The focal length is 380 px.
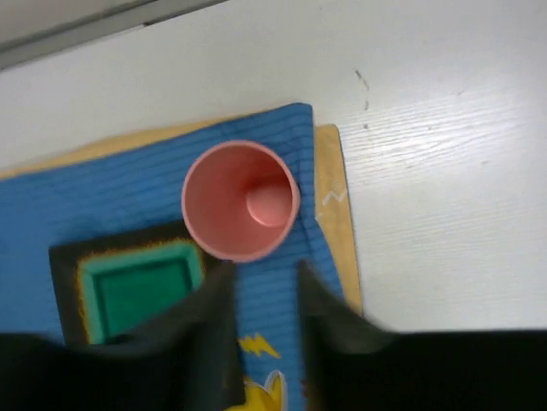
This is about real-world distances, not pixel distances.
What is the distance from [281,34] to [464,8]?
6.99 inches

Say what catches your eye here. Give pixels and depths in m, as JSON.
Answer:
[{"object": "cup", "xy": [240, 199], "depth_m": 0.388}]

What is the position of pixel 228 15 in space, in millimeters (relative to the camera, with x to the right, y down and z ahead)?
(-48, -204, 412)

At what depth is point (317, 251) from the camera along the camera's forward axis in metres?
0.37

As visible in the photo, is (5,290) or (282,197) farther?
(5,290)

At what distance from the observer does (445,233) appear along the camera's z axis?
35.9cm

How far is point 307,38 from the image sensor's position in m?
0.39

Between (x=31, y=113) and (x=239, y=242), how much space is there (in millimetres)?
339

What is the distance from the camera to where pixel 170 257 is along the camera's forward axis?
410 mm

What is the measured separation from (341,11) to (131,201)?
0.30 m

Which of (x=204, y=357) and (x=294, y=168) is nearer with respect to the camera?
(x=204, y=357)

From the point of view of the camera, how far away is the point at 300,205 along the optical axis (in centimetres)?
37.2

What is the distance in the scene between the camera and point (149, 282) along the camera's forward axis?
418mm

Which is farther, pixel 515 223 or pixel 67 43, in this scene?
pixel 67 43

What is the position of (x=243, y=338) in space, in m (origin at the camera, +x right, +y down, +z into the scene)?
(-0.031, 0.141, 0.396)

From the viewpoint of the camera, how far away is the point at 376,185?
0.37 metres

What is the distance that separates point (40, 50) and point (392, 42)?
413mm

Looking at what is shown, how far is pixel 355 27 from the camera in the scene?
38.1 cm
